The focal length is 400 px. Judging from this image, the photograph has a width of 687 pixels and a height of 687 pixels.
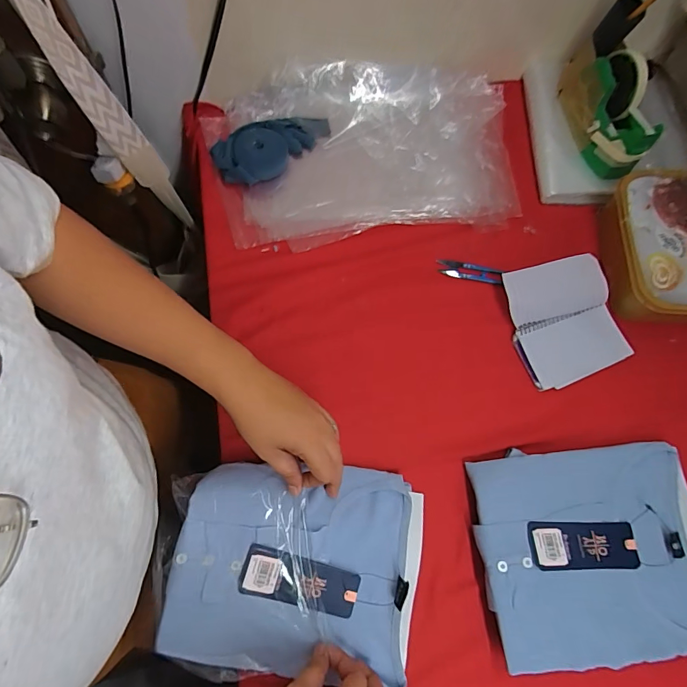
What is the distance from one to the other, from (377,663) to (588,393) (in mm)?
400

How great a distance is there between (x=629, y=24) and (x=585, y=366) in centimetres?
46.1

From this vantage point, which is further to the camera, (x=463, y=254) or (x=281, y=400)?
(x=463, y=254)

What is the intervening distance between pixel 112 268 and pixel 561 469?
0.517 m

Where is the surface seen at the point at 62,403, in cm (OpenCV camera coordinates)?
(-16.3, 3.5, 23.4)

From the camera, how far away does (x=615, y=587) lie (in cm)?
42.8

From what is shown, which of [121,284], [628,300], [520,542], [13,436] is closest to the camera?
[13,436]

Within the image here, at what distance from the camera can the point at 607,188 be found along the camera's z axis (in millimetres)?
593

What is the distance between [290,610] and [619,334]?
52.4cm

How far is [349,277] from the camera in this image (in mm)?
553

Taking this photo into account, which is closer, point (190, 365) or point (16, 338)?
point (16, 338)

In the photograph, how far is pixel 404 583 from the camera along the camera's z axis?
42.4cm

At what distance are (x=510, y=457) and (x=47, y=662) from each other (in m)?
0.447

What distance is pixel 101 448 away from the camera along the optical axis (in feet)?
0.954

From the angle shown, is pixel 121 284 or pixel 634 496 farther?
pixel 634 496

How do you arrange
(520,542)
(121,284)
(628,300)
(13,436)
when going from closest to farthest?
1. (13,436)
2. (121,284)
3. (520,542)
4. (628,300)

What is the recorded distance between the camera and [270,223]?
57.4 centimetres

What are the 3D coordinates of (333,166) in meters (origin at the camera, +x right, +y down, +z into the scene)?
(-0.016, -0.270, 0.618)

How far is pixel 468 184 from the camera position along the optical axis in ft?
1.970

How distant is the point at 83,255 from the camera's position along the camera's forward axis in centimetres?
33.6

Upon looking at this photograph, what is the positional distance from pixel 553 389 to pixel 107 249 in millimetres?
523

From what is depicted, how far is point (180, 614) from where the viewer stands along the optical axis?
0.408 meters

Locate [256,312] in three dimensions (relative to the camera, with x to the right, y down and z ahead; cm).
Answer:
(-11.7, -4.2, 54.2)
